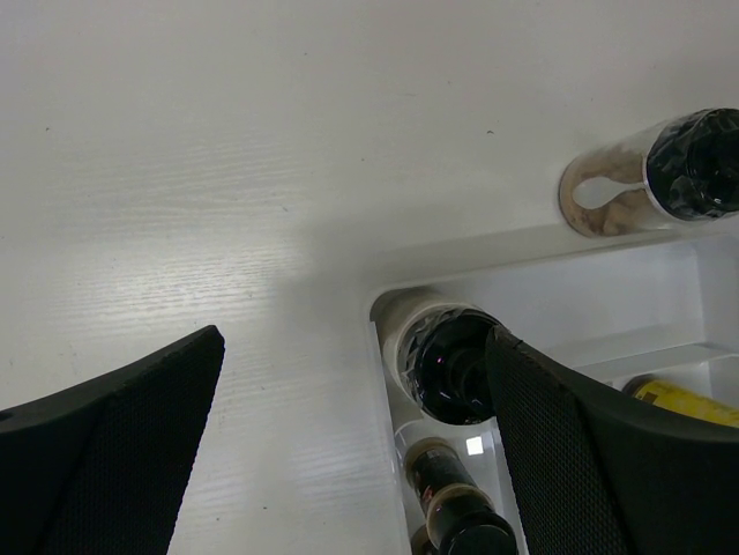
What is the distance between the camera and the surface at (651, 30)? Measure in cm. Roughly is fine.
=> The surface at (651, 30) lies at roughly 34 cm from the camera.
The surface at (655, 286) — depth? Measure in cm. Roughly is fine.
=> Measured from the camera, the surface at (655, 286) is 35 cm away.
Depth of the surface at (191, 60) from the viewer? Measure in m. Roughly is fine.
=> Looking through the camera, the surface at (191, 60) is about 0.31 m away.
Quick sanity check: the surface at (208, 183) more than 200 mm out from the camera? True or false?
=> true
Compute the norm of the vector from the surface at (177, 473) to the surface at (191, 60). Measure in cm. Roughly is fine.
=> The real-world distance between the surface at (177, 473) and the surface at (191, 60) is approximately 29 cm.
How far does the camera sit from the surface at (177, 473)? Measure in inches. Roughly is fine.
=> From where the picture was taken, the surface at (177, 473) is about 4 in away.
